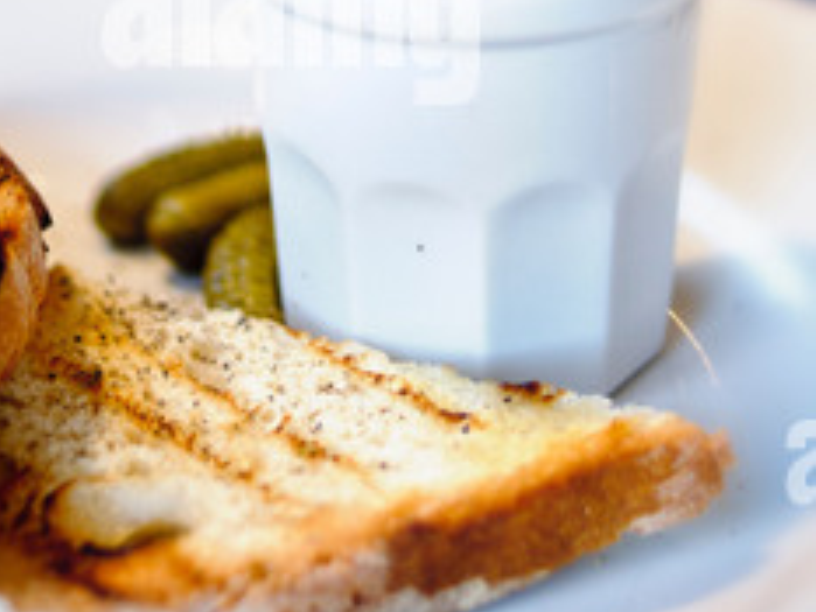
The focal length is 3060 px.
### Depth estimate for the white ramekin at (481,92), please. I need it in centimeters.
42.3 cm

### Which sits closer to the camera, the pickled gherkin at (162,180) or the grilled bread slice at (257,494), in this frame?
the grilled bread slice

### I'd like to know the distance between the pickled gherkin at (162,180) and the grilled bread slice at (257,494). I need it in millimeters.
87 mm

